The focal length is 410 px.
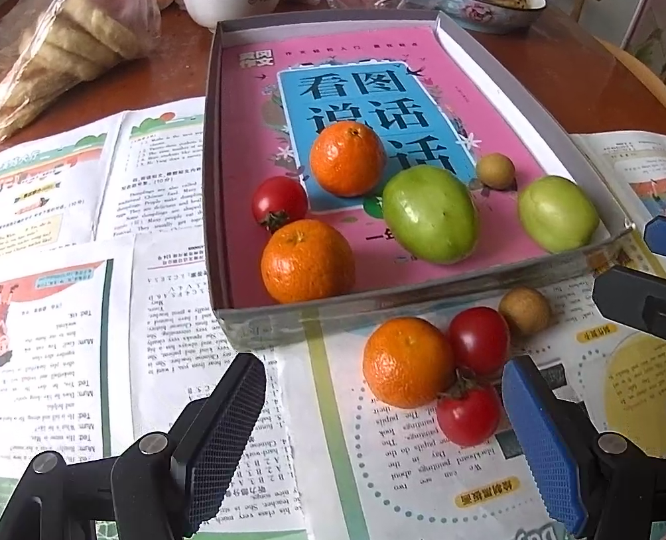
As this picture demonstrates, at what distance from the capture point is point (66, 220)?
23.9cm

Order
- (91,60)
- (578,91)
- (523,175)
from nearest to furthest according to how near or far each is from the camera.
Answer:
(523,175)
(91,60)
(578,91)

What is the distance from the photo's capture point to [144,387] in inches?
7.06

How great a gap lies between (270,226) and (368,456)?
116 millimetres

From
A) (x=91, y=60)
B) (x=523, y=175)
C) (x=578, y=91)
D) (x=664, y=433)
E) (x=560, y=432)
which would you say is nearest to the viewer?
(x=560, y=432)

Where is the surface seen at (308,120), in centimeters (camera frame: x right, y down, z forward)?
(-1.9, -10.4, 27.5)

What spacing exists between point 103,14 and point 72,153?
0.493 ft

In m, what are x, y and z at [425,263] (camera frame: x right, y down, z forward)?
(0.048, -0.003, 0.209)

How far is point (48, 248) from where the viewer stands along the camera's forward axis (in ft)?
0.744

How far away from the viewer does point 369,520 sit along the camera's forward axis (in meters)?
0.147

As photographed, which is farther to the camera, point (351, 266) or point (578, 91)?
point (578, 91)

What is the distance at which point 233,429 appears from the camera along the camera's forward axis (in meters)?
0.094

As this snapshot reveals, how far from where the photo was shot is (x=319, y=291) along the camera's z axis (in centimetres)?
16.6

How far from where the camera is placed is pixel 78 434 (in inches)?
6.42

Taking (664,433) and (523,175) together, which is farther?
(523,175)

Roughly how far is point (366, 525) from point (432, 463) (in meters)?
0.040

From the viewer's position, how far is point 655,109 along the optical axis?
357mm

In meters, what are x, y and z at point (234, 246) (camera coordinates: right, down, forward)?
(-0.053, -0.012, 0.215)

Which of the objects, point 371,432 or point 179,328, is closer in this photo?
point 371,432

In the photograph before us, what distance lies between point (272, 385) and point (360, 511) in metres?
0.069

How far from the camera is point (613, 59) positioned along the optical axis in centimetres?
42.8

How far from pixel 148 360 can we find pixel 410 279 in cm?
13.9

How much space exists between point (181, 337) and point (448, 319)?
0.135m
